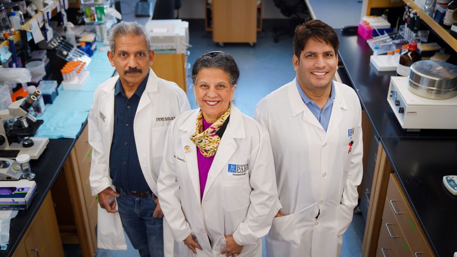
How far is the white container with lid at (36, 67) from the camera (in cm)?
325.6
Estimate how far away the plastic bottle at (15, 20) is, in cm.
294.9
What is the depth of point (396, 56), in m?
3.449
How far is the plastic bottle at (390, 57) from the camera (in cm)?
342.0
